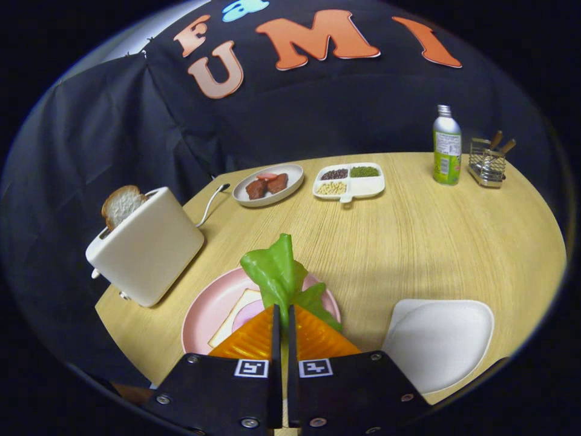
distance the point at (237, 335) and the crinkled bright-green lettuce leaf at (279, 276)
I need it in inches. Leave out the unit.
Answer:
2.7
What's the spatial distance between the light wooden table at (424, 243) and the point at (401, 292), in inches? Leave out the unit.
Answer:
3.7
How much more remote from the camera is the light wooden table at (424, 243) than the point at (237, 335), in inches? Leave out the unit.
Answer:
5.7
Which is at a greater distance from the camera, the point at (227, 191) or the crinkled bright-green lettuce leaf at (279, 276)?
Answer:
point at (227, 191)
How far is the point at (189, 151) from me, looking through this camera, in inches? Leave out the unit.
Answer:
38.5
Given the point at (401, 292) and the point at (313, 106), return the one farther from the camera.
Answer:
point at (313, 106)
